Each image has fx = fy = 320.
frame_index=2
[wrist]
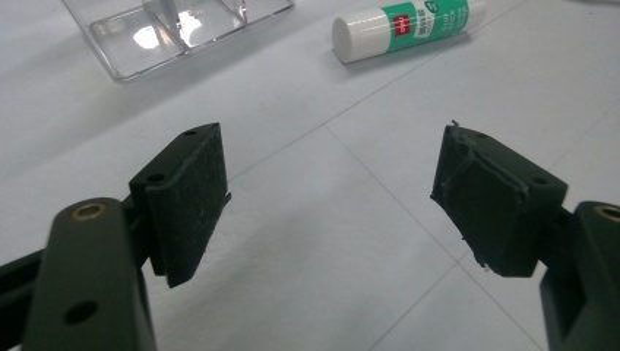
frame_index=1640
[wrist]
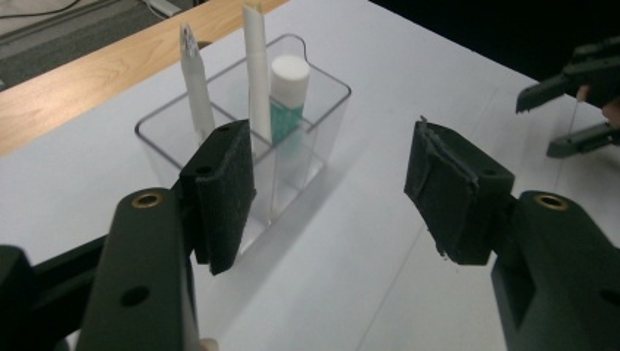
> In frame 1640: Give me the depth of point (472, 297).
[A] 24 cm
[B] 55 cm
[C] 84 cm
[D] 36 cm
[A] 24 cm
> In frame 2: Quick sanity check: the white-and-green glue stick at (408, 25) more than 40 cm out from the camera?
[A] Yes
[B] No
[B] No
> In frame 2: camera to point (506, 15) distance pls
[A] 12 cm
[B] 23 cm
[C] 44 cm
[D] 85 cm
[B] 23 cm
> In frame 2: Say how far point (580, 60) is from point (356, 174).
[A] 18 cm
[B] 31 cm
[A] 18 cm
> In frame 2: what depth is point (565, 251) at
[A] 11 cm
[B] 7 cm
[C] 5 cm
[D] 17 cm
[B] 7 cm
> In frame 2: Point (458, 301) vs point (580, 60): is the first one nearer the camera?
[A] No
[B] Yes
[B] Yes
